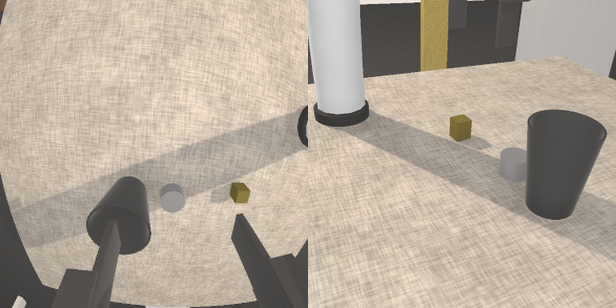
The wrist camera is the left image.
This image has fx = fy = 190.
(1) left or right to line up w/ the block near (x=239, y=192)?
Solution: right
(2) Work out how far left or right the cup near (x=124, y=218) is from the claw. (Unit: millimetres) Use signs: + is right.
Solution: -69
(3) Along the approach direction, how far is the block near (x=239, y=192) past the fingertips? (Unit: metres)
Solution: 0.166
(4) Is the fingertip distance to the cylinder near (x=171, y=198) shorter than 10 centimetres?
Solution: Nope
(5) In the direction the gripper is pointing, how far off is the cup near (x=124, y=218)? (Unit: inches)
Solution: 6.5
